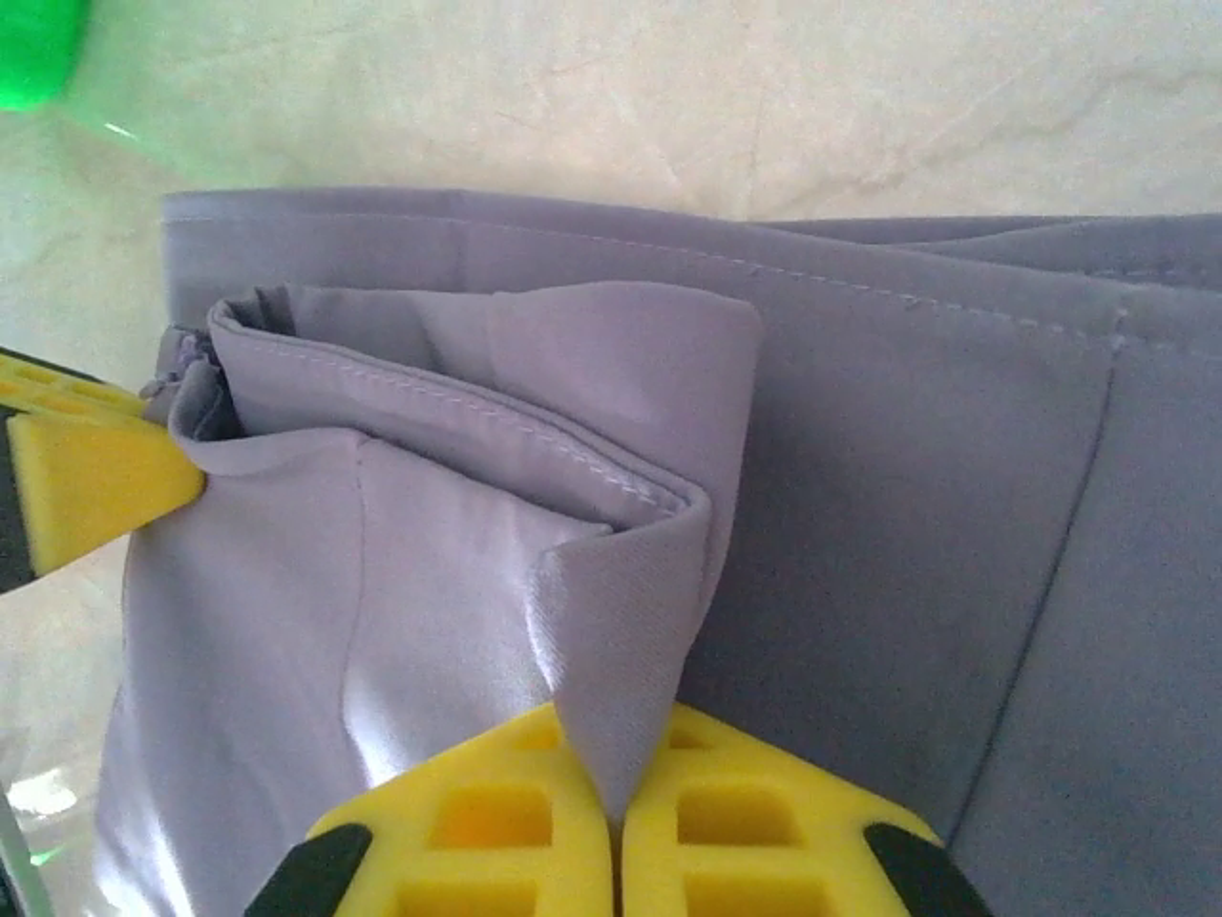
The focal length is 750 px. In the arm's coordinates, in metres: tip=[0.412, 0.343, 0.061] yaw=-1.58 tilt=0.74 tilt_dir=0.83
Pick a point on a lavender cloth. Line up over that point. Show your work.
Lavender cloth: at (965, 616)
Going straight down, the gripper lands at: (738, 675)
Gap right in the image ≈ 0.034 m
Gap up in the image ≈ 0.012 m
Image right, in the arm's axes = (cos(yaw), sin(yaw)) = (cos(-1.58), sin(-1.58)) = (-0.009, -1.000)
Image up, in the arm's axes = (-sin(yaw), cos(yaw)) = (1.000, -0.009)
Move = gap right · image right + gap up · image up = 0.034 · (-0.009, -1.000) + 0.012 · (1.000, -0.009) = (0.012, -0.034) m
New position = tip + move = (0.412, 0.343) + (0.012, -0.034) = (0.424, 0.309) m
Distance to move = √(0.012² + (-0.034)²) = 0.036 m
Lined up to begin with (within 0.02 m)? 0.036 ≥ 0.02, so no
